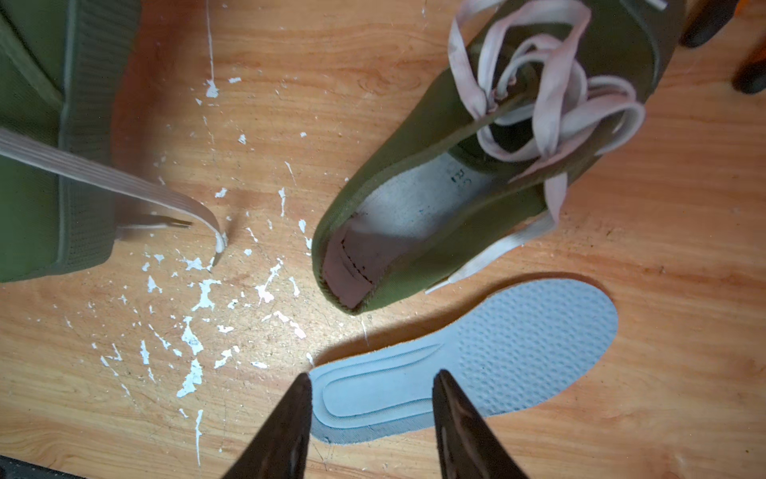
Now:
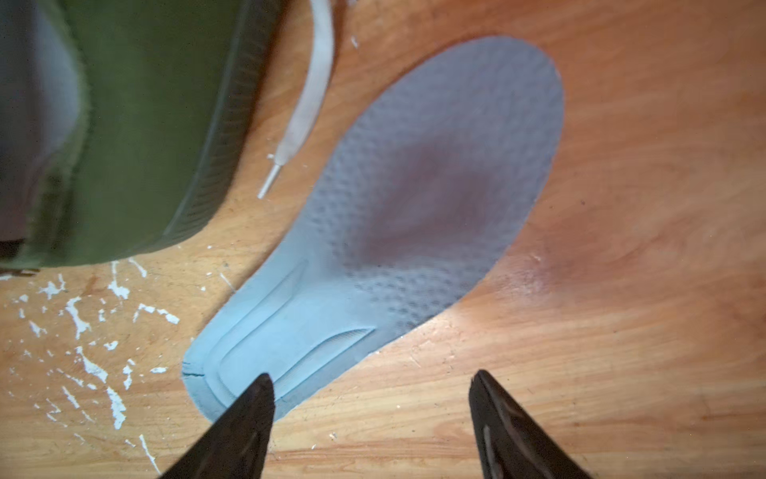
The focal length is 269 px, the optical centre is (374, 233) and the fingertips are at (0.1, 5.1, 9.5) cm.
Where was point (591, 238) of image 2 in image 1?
[599, 402]
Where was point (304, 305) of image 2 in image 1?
[422, 371]
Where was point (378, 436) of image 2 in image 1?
[419, 476]
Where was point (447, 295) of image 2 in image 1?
[517, 402]
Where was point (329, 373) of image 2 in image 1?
[420, 422]
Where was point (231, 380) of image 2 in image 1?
[331, 400]
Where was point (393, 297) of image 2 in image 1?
[484, 390]
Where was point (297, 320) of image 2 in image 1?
[412, 378]
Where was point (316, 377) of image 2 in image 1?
[408, 421]
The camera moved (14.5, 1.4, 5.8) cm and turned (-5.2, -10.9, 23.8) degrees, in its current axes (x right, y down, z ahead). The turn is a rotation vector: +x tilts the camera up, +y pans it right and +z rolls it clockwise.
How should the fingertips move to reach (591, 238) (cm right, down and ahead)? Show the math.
Match in image 1: (599, 402)
Lens distortion: small
Corrected for the turn = (599, 402) rotated by (5.2, 10.9, -23.8) degrees = (750, 271)
Parallax in x = 750 − 591 = 159 px
Pixels from centre = 750 − 374 = 376 px
Depth = (focal length × move right − pixels from centre × move ahead) ÷ parallax = (269 × 14.5 − 376 × 5.8) ÷ 159 = (3900.5 − 2180.8) ÷ 159 = 1719.7 ÷ 159 = 10.8 cm
Right of the camera = (x − centre x) × depth ÷ focal length = (591 − 374) × 10.8 ÷ 269 = 8.7 cm
Down from the camera = (y − centre y) × depth ÷ focal length = (238 − 233) × 10.8 ÷ 269 = 0.2 cm
From the fingertips = (right, down, depth) − fingertips = (8.7, 0.2, 10.8) − (0.1, 5.1, 9.5) = (8.6, -4.9, 1.3) cm
Would the fingertips close on that exact spot? no
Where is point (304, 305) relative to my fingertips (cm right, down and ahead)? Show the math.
Match in image 1: (422, 371)
Lens distortion: small
Corrected for the turn = (422, 371) rotated by (5.2, 10.9, -23.8) degrees = (523, 308)
Parallax in x = 523 − 304 = 219 px
Pixels from centre = 523 − 374 = 149 px
Depth = (focal length × move right − pixels from centre × move ahead) ÷ parallax = (269 × 14.5 − 149 × 5.8) ÷ 219 = (3900.5 − 864.2) ÷ 219 = 3036.3 ÷ 219 = 13.9 cm
Right of the camera ≈ -3.6 cm
Down from the camera ≈ 3.5 cm
From the fingertips = (right, down, depth) − fingertips = (-3.6, 3.5, 13.9) − (0.1, 5.1, 9.5) = (-3.7, -1.6, 4.4) cm
Would the fingertips close on that exact spot? no
